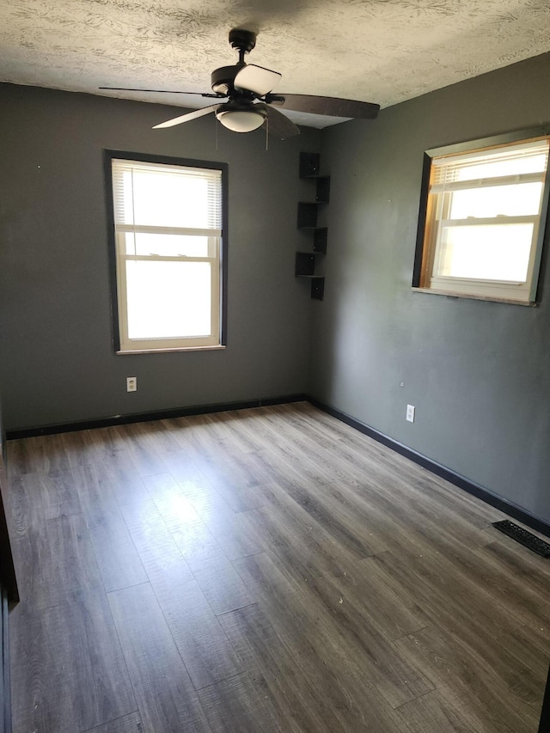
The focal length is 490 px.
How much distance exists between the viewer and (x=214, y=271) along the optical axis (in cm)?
419

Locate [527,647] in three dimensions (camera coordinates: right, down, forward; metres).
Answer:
(0.97, 1.08, 1.88)

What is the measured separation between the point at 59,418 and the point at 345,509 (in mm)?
2362

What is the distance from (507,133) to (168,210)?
97.0 inches

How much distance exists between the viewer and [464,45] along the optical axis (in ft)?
7.93

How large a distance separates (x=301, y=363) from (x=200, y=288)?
1.24 meters

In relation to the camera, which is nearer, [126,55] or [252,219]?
[126,55]

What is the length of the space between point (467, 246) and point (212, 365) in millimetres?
2307

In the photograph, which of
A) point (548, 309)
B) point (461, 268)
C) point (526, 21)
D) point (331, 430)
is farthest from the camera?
point (331, 430)

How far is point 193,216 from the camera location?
4012 millimetres

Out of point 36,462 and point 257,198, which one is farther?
point 257,198

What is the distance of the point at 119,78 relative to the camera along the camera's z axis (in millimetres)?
3111

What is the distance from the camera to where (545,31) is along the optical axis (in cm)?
223

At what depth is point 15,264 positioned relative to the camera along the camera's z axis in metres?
3.47

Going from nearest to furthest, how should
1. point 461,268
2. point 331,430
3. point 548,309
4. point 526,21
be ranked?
point 526,21, point 548,309, point 461,268, point 331,430

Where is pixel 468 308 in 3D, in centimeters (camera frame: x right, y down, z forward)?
(120, -36, 302)

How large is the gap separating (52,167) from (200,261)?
4.16ft

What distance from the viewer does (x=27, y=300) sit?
3.55 m

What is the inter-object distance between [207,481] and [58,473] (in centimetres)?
99

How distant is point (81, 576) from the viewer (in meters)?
2.20

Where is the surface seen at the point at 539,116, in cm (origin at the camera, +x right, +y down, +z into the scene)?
(138, -130, 254)

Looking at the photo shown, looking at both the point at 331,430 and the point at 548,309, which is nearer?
the point at 548,309

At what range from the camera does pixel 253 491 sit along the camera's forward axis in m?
3.01
